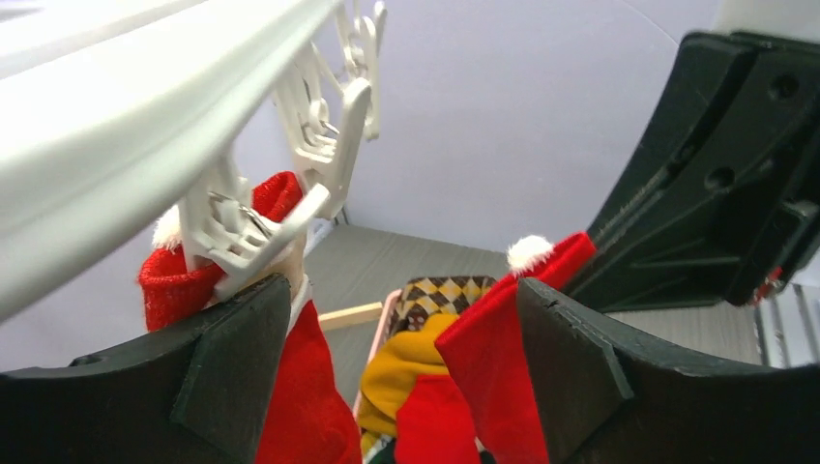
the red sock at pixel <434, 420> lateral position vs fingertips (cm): right by 2.5
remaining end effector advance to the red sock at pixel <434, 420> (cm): 3.1
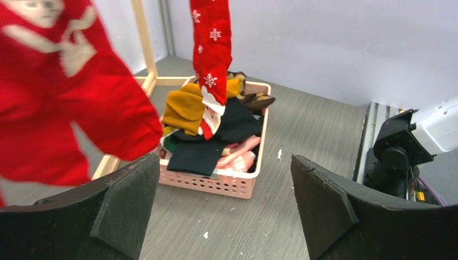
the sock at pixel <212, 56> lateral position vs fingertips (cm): left by 2.0
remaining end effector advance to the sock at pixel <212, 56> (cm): 20.3
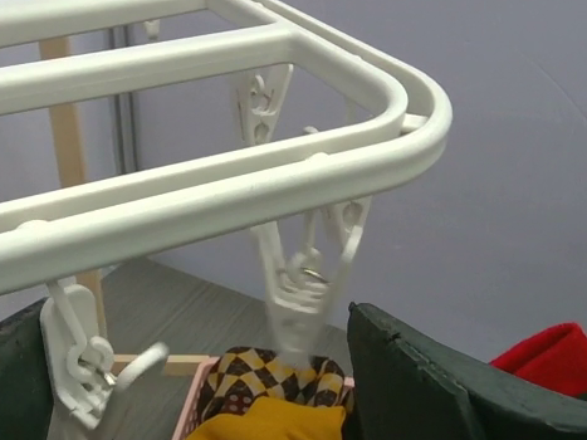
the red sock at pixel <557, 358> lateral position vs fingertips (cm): right by 12.3
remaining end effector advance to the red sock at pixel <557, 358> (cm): 0.9
